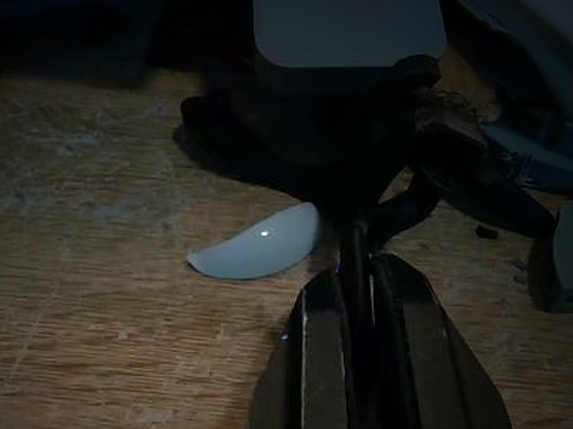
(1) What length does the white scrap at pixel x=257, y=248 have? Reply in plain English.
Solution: I'd say 1.1 in.
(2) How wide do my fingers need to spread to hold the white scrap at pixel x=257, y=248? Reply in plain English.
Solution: 0.5 in, roughly.
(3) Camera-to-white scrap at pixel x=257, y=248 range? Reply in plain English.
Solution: 5.2 in.
